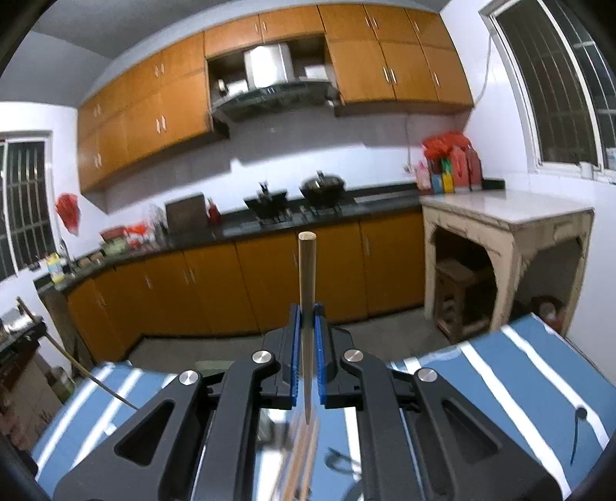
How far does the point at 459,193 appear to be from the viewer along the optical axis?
1.349 meters

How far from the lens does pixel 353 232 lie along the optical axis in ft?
4.540

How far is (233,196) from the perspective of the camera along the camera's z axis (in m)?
1.886

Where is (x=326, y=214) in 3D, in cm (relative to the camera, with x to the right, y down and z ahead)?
(11.7, -22.5, 145.7)

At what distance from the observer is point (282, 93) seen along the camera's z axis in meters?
1.282

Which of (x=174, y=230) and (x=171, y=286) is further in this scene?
(x=174, y=230)

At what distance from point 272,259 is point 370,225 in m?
0.624

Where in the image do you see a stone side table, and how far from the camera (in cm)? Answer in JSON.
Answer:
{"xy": [504, 231], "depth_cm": 58.4}

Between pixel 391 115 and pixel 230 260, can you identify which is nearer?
pixel 230 260

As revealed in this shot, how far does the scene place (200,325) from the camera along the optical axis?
1594 mm

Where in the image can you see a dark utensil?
(581, 414)

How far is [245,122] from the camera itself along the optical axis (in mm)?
1722

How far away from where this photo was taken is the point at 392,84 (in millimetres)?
1289

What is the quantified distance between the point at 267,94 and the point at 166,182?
125.2 centimetres

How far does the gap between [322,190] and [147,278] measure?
4.691ft

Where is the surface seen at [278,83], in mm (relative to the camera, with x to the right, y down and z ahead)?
(-187, -1056, 1228)

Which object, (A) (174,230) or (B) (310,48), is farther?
(A) (174,230)

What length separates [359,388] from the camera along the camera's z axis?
0.210 ft

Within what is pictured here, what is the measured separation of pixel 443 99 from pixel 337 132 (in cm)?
91.0
